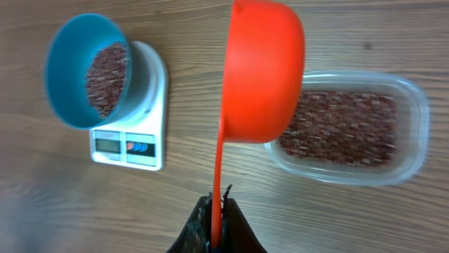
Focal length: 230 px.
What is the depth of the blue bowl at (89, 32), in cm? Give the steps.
Real size ≈ 16.5 cm
Edges: (73, 126), (103, 16)
Size in the image = √((103 − 73)² + (126 − 16)²) = 114 px
Depth = focal length × real size ÷ size in the image = 230 × 16.5 ÷ 114 = 33.3 cm
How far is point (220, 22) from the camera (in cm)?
36.6
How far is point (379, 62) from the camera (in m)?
0.293
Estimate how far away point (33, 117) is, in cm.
51.2
